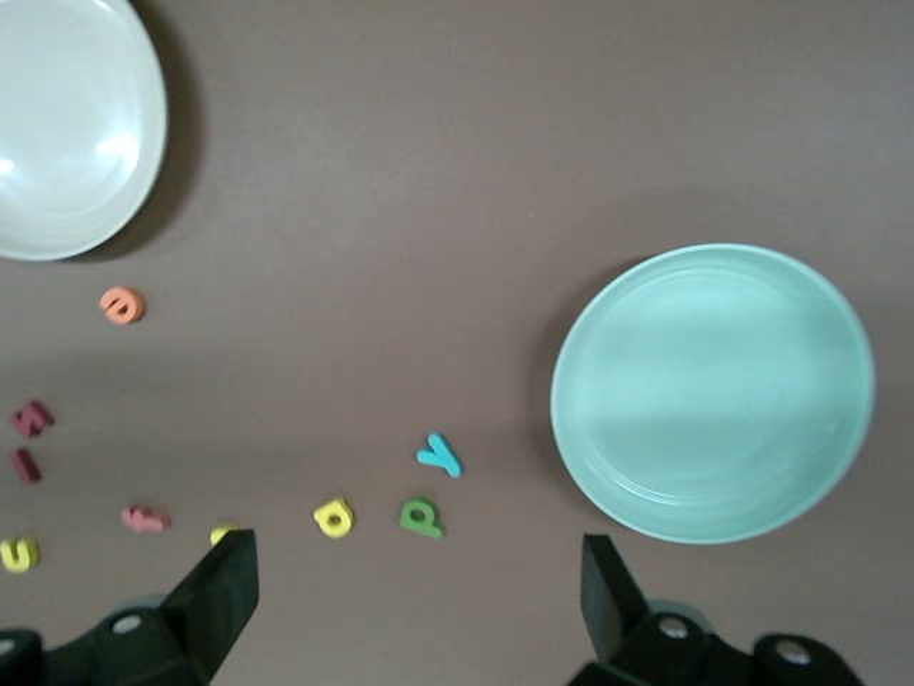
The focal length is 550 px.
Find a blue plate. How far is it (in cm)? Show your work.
Position in the image: (716, 379)
Endpoints: (551, 393), (873, 393)
Size in the image = 873 − 551 = 322 px
Actual size ≈ 19.9 cm
Depth = focal length × actual size / size in the image = 550 × 19.9 / 322 = 34.0 cm
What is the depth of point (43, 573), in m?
0.454
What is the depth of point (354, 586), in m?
0.429
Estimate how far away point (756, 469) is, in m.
0.377
